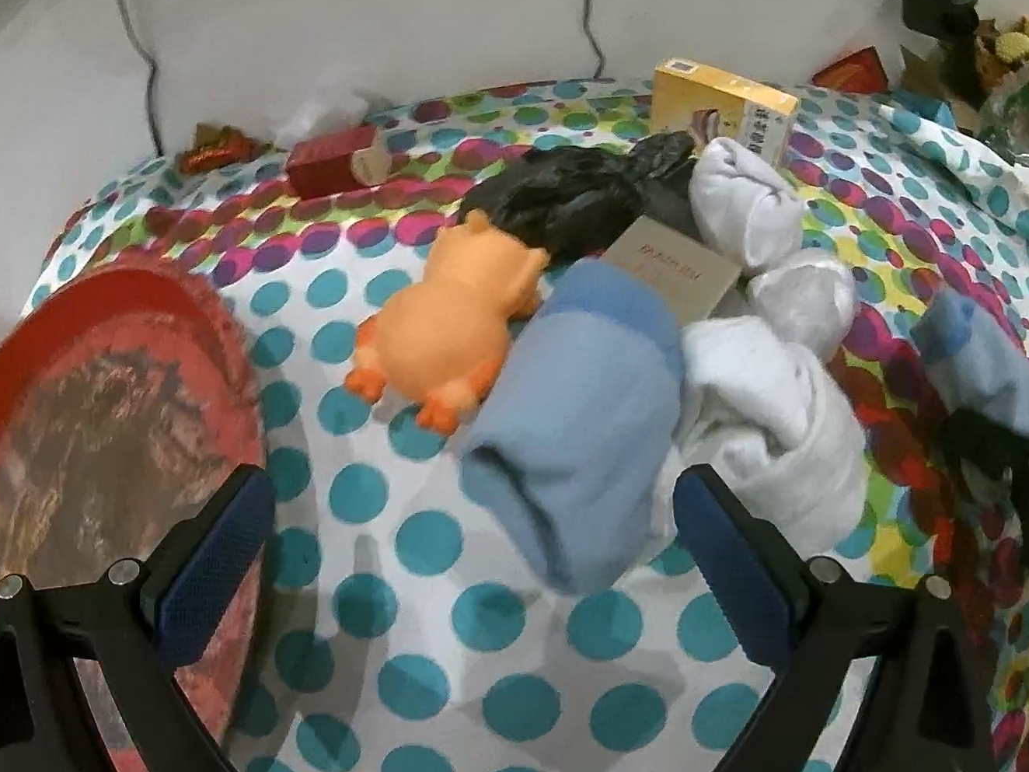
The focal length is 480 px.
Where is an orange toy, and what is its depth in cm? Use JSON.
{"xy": [439, 340], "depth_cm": 15.8}
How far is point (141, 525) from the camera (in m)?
0.17
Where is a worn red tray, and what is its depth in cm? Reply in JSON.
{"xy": [107, 418], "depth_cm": 21.1}
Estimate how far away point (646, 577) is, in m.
0.14
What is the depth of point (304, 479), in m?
0.18
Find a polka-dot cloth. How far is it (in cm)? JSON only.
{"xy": [418, 667], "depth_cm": 12.9}
